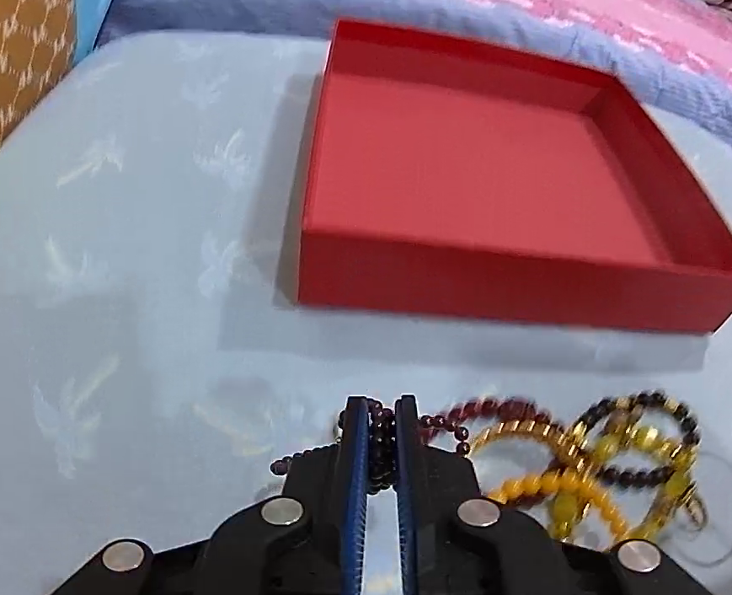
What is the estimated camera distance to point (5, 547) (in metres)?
0.142

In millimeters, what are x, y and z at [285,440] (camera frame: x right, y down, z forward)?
(-31, 55, 195)

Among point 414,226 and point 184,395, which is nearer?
point 184,395

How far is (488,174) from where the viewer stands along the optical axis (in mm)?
324

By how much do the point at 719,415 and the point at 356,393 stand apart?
0.195 meters

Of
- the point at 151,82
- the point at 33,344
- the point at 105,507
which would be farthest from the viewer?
the point at 151,82

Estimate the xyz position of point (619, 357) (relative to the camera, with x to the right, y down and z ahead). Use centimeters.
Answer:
(13.0, 3.2, 24.2)

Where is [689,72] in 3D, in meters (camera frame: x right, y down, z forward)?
(0.400, -0.276, 0.506)

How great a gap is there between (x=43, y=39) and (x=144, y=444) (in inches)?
12.64

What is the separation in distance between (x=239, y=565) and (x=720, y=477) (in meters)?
0.245

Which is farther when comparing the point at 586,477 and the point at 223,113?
the point at 223,113

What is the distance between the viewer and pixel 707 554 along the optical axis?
0.578ft

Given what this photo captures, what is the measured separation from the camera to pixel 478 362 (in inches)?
9.05

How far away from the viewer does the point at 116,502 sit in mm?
165

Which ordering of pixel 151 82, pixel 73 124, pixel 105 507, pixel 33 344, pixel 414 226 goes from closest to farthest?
1. pixel 105 507
2. pixel 33 344
3. pixel 414 226
4. pixel 73 124
5. pixel 151 82

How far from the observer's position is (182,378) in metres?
0.203

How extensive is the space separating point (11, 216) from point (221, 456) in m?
0.189

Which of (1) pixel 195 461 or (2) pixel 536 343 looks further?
(2) pixel 536 343

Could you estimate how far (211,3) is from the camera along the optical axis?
439 mm

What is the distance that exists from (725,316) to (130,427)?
30.5 centimetres

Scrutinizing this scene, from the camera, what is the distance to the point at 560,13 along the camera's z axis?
20.30 inches

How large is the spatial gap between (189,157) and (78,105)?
118mm

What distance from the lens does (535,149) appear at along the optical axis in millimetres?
355
